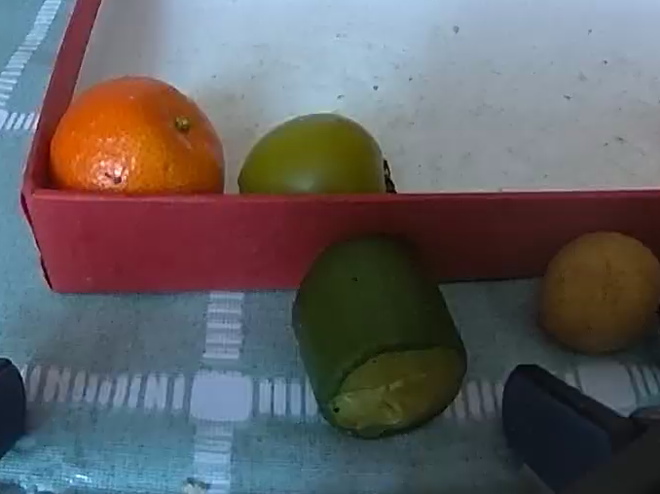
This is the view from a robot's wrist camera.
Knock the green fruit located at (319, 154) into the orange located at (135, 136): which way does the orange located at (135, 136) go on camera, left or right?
Left.

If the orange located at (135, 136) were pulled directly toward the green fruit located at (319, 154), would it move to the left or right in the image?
Right.

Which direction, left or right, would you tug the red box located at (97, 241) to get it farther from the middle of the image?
Left.

